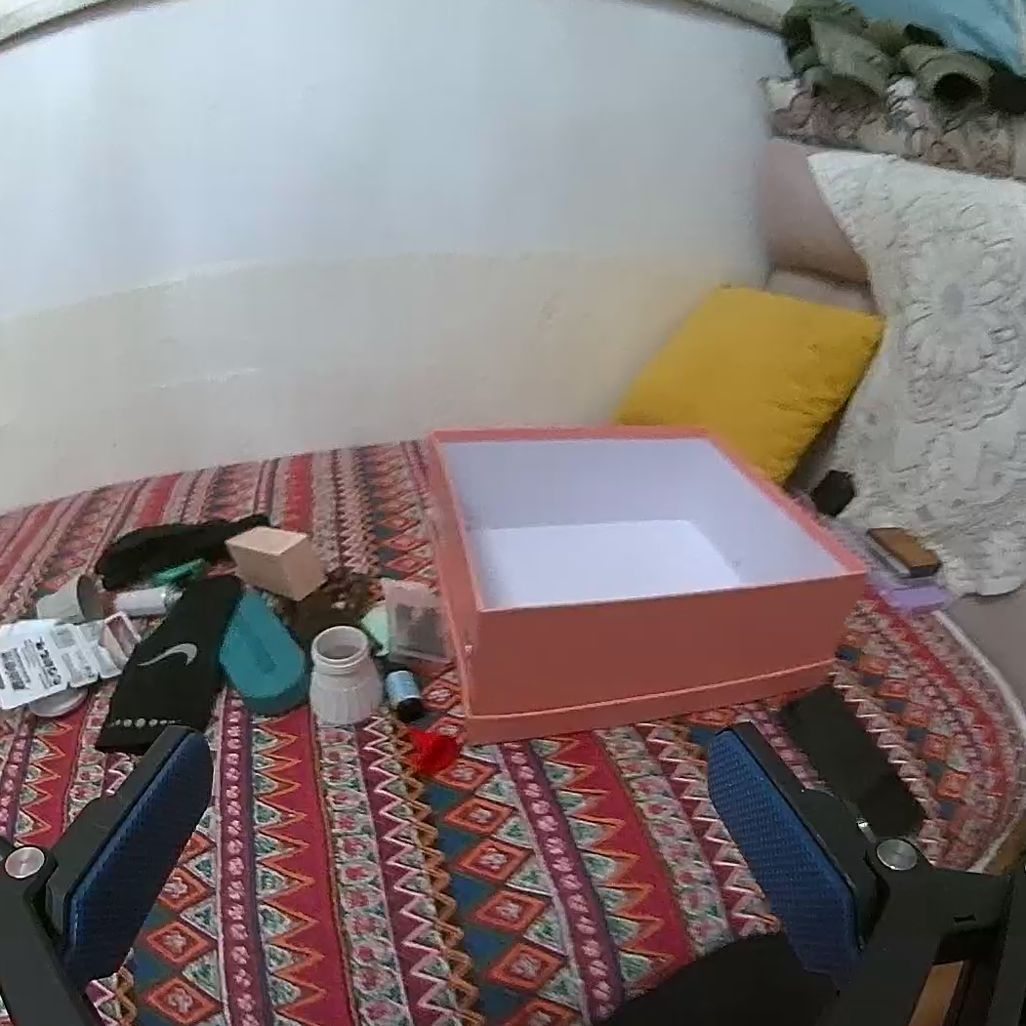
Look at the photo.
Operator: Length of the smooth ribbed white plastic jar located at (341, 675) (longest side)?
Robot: About 7.9 centimetres.
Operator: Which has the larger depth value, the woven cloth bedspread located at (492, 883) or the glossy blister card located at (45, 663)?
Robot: The glossy blister card.
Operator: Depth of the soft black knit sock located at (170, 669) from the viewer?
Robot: About 46.7 centimetres.
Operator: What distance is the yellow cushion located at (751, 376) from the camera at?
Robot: About 79.9 centimetres.
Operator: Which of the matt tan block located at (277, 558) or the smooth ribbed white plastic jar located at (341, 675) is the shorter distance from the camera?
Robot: The smooth ribbed white plastic jar.
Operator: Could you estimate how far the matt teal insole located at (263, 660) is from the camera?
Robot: About 47.2 centimetres.
